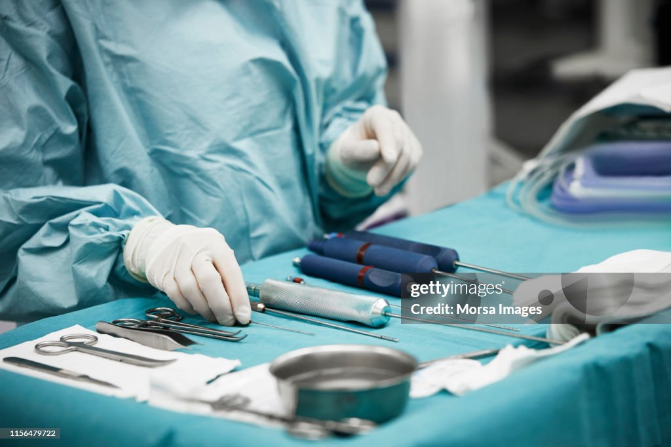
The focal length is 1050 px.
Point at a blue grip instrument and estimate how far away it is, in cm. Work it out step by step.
Position in the image: (427, 250)
Edge pixels: (331, 233), (528, 278)
Size in the image = √((528 − 331)² + (278 − 233)²) = 202 px
Actual size ≈ 25.4 cm
Distance = focal length × actual size ÷ size in the image = 1050 × 25.4 ÷ 202 = 132.0 cm
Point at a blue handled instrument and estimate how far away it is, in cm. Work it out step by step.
Position in the image: (378, 259)
Edge pixels: (307, 246), (510, 291)
Size in the image = √((510 − 307)² + (291 − 246)²) = 208 px
Actual size ≈ 25.8 cm
Distance = focal length × actual size ÷ size in the image = 1050 × 25.8 ÷ 208 = 130.2 cm
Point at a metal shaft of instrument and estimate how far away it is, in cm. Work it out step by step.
Position in the image: (478, 330)
Edge pixels: (384, 313), (563, 343)
Size in the image = √((563 − 384)² + (343 − 313)²) = 181 px
Actual size ≈ 18.9 cm
Distance = focal length × actual size ÷ size in the image = 1050 × 18.9 ÷ 181 = 109.6 cm
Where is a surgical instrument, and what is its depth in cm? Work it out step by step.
Position in the image: (348, 306)
Edge pixels: (247, 287), (561, 343)
Size in the image = √((561 − 247)² + (343 − 287)²) = 319 px
Actual size ≈ 35.2 cm
Distance = focal length × actual size ÷ size in the image = 1050 × 35.2 ÷ 319 = 115.9 cm
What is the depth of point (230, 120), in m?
1.438
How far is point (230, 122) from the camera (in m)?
1.438
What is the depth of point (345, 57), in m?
1.692
